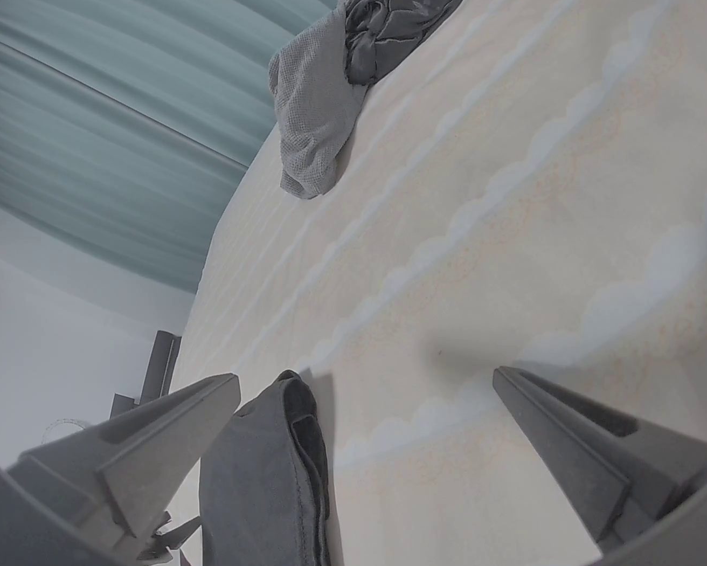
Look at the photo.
- farther from viewpoint the spot at pixel column 411, row 234 vs the spot at pixel column 338, row 70: the spot at pixel column 338, row 70
- proximity winner the spot at pixel column 157, row 41 vs the spot at pixel column 362, row 358: the spot at pixel column 362, row 358
- measured depth of the spot at pixel column 203, row 421: 8 centimeters
